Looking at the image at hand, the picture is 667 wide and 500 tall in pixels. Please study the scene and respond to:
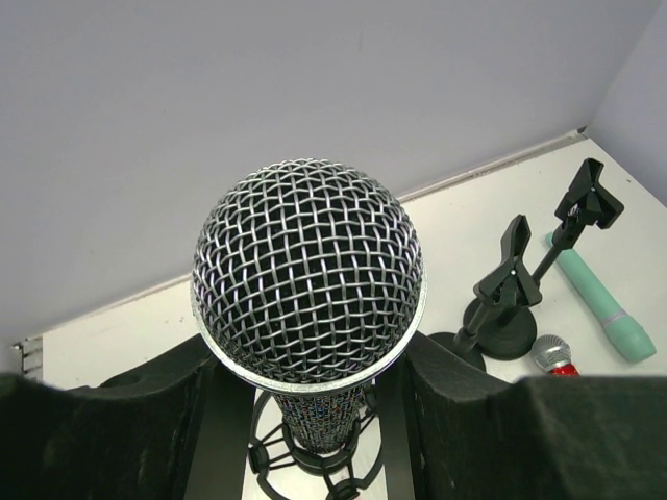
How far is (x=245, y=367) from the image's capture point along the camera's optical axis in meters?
0.084

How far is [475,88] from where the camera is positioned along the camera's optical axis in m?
0.646

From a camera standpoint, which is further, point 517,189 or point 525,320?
point 517,189

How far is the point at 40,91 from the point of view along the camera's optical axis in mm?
404

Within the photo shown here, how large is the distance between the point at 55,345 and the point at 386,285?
75.4cm

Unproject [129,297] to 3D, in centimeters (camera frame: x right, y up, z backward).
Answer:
(-35.7, -7.4, -70.1)

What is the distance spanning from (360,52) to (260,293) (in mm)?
505

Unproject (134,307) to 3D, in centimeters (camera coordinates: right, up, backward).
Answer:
(-34.3, -9.0, -69.1)

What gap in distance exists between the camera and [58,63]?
1.281ft

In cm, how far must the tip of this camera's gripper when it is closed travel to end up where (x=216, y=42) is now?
39.7

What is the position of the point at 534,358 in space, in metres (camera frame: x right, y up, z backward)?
(0.288, -0.151, -0.589)

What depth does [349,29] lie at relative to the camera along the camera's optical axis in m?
0.484

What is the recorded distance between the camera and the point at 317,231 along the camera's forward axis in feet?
0.294

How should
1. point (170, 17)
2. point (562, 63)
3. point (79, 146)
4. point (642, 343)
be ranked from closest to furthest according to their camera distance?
point (170, 17)
point (79, 146)
point (642, 343)
point (562, 63)

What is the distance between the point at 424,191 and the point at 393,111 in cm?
21.5

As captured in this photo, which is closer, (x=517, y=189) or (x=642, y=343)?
(x=642, y=343)

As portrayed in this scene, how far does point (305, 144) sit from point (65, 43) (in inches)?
12.06

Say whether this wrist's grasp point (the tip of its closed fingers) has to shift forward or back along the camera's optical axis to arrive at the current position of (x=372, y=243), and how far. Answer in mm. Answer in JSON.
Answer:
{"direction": "back", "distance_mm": 58}

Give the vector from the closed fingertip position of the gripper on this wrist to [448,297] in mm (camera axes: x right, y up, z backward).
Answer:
(191, -51, -520)

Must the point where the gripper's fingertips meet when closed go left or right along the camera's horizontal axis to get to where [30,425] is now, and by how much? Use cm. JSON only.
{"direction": "left", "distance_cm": 1.8}

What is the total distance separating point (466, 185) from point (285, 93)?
42.7cm

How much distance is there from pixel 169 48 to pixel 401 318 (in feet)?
1.450

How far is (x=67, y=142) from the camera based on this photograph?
0.455m

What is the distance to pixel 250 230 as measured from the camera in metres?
0.091

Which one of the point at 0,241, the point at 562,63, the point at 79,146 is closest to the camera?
the point at 79,146

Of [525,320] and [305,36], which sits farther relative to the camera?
[525,320]

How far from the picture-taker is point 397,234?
0.314 ft
